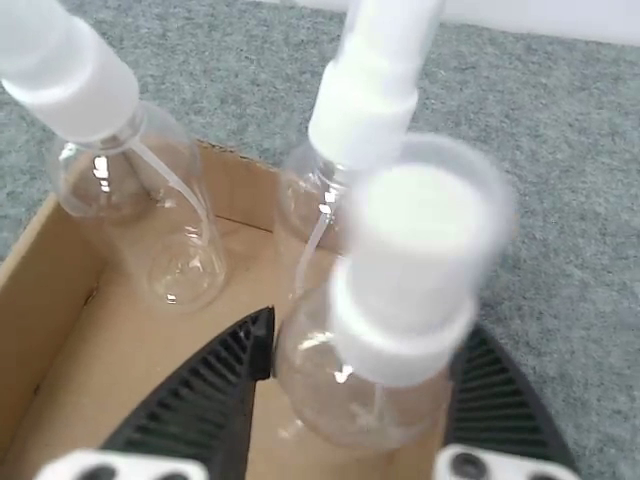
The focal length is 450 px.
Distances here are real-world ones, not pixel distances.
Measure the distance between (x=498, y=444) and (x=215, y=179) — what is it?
0.217m

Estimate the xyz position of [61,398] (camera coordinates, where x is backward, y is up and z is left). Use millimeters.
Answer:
(-236, -82, 139)

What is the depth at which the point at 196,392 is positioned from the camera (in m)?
0.094

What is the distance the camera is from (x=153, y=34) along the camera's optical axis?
0.381 meters

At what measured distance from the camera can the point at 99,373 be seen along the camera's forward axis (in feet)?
0.799

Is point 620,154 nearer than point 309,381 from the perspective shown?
No

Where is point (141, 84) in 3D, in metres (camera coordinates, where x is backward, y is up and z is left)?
(-0.359, 0.124, 0.148)

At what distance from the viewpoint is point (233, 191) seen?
0.267 m

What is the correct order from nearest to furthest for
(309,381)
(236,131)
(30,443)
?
(309,381) < (30,443) < (236,131)

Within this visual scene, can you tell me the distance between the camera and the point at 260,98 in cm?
35.6

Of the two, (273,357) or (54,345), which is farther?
(54,345)

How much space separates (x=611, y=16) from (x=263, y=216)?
0.350 meters

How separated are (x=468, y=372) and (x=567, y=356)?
21.4cm

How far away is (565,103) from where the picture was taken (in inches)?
15.09

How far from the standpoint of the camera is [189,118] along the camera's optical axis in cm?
34.0

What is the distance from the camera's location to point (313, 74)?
0.376 meters

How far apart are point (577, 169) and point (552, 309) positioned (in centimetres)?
12.4

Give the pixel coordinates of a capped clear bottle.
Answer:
(151,214)
